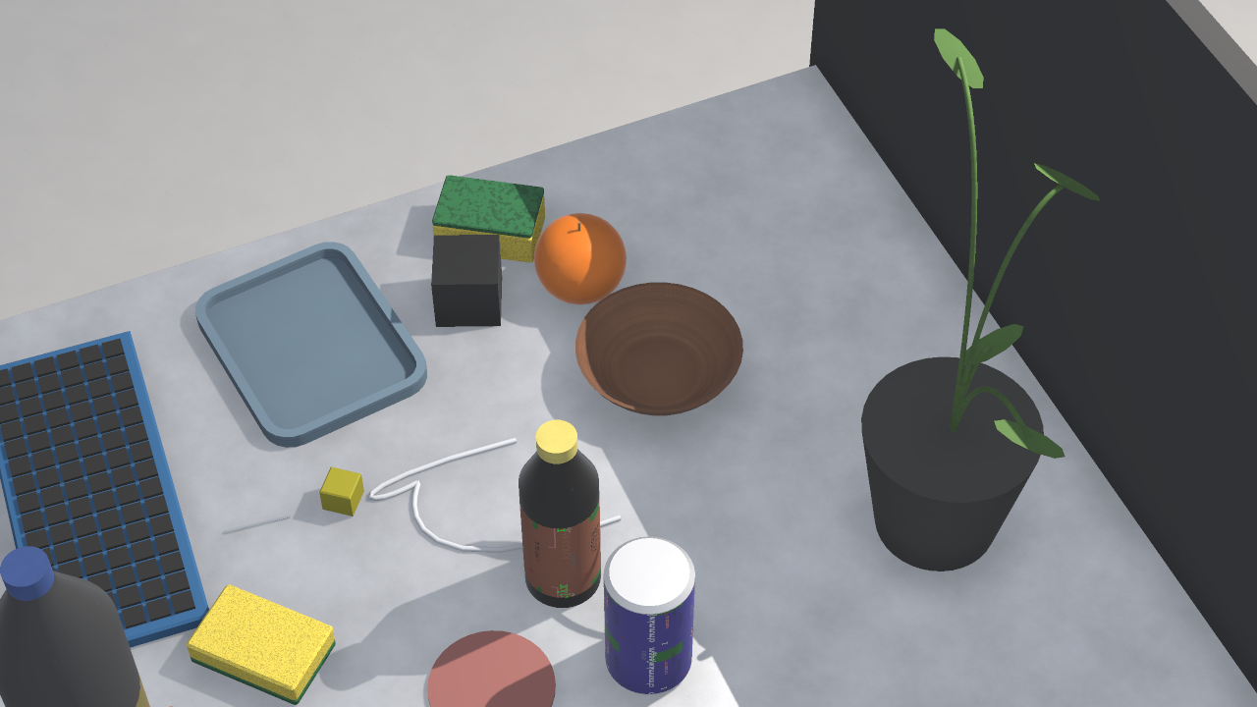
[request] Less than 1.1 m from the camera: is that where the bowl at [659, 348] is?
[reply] no
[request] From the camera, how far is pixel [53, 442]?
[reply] 1.79 m
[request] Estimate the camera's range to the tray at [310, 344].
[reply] 1.87 m
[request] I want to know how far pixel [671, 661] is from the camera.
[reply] 1.63 m
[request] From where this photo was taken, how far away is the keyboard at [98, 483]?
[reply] 1.76 m
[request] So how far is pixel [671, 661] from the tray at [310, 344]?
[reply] 0.45 m
